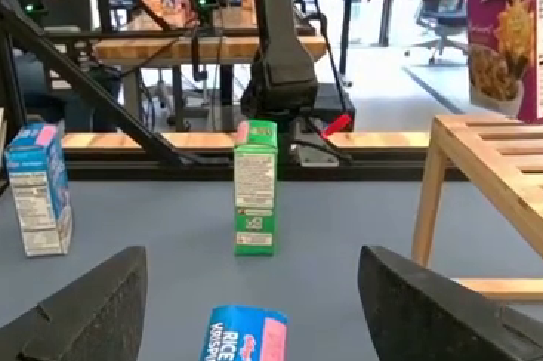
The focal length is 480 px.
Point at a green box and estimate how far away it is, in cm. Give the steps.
Pixel: (256, 138)
Edges: (255, 120), (255, 255)
Apparent size = 255 - 120 = 135 px
True size ≈ 13.7 cm
Depth = focal length · true size / apparent size = 480 · 13.7 / 135 = 48.7 cm
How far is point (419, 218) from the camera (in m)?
0.404
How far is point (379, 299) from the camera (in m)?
0.096
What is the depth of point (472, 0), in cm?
30.8
